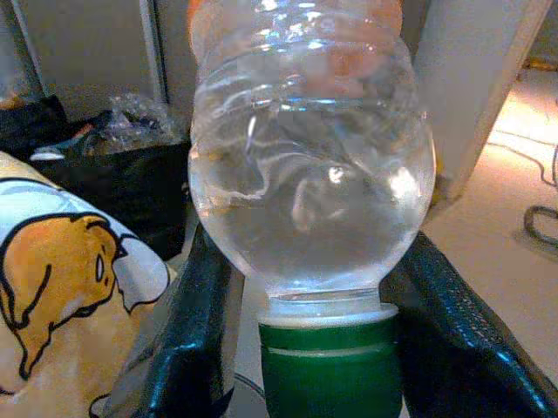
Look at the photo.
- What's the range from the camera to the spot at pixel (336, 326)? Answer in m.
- Close to 0.064 m.
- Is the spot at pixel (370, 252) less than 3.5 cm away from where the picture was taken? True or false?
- False
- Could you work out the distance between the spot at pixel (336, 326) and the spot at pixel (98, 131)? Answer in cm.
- Around 117.1 cm.
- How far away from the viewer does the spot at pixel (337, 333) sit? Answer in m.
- It's 0.064 m away.
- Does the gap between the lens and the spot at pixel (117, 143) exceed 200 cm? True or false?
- False
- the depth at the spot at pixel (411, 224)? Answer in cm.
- It's 7.1 cm away.
